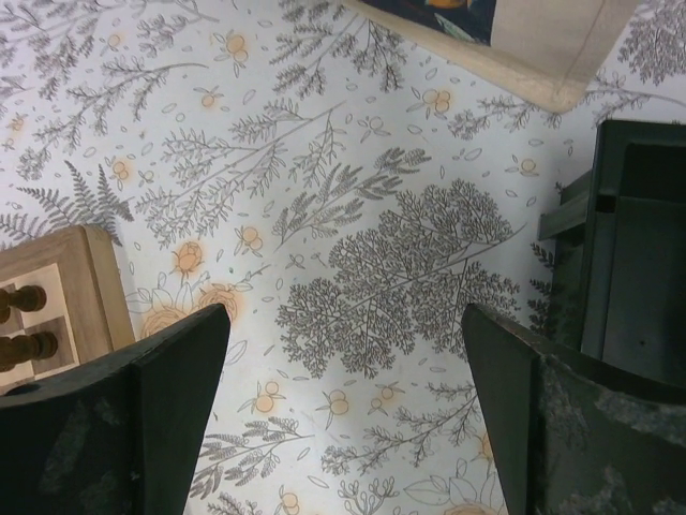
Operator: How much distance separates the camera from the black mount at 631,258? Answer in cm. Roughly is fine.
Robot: It's roughly 23cm from the lens.
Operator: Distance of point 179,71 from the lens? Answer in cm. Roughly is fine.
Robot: Approximately 29cm.
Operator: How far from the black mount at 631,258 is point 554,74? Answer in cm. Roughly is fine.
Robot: 11cm
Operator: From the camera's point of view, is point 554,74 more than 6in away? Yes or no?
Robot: yes
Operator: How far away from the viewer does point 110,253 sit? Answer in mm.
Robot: The depth is 282mm.
